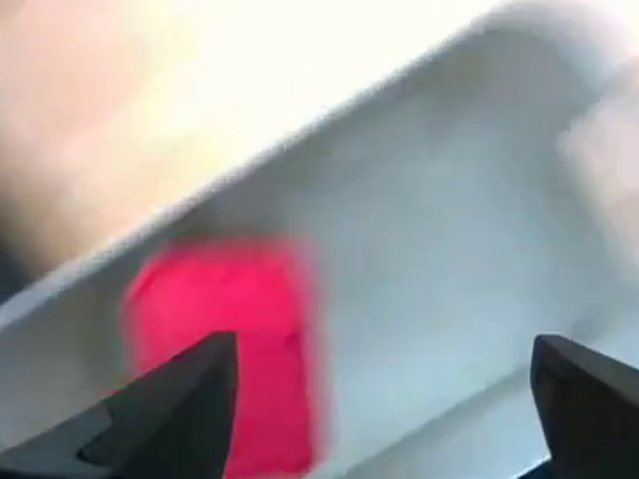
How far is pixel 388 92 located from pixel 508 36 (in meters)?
0.052

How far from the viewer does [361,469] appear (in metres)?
0.259

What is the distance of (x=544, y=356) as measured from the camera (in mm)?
100

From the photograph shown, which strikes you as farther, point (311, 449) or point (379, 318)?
point (379, 318)

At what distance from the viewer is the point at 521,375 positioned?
255 millimetres

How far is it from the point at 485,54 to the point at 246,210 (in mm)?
113

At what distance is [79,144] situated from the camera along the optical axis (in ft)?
0.755

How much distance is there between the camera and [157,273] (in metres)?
0.165

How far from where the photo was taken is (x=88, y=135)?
23.0cm

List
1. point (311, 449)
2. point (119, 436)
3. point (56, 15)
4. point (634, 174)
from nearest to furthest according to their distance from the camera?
point (119, 436) → point (311, 449) → point (56, 15) → point (634, 174)

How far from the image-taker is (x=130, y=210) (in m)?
0.236

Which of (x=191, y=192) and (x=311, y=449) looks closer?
(x=311, y=449)

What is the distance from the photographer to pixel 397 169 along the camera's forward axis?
0.238 m

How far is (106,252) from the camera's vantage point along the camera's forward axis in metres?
0.237

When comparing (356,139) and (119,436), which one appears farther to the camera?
(356,139)

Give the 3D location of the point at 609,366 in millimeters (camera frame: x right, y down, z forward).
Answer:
(45, 20, 89)

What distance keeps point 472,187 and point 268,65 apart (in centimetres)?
9.6

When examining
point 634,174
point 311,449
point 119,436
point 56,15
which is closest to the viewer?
point 119,436

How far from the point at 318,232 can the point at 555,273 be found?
0.103 metres

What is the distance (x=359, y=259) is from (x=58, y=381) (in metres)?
0.136

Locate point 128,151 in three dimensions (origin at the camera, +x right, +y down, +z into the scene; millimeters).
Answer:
(-76, -35, 232)

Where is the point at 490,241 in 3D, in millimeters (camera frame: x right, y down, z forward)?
(72, 1, 244)

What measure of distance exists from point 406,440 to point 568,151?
5.62 inches
